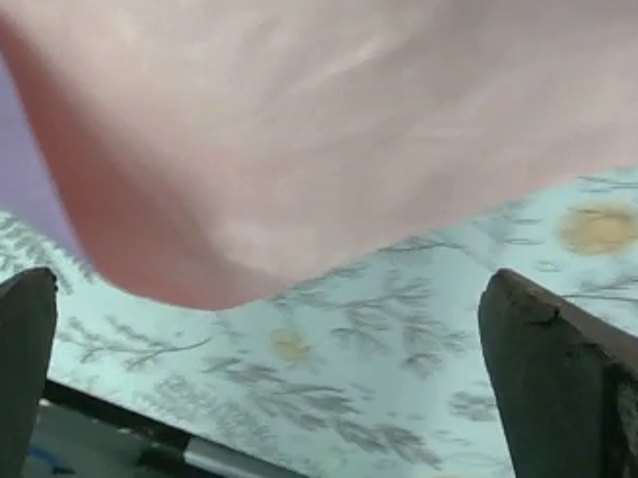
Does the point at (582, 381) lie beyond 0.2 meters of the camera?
no
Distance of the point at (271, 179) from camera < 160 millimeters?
no
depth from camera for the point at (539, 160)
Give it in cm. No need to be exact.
roughly 22 centimeters
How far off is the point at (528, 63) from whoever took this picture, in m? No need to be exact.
roughly 0.20 meters
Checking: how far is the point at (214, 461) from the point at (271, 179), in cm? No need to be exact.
roughly 19 centimeters
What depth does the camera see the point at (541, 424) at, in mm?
roughly 122 millimeters
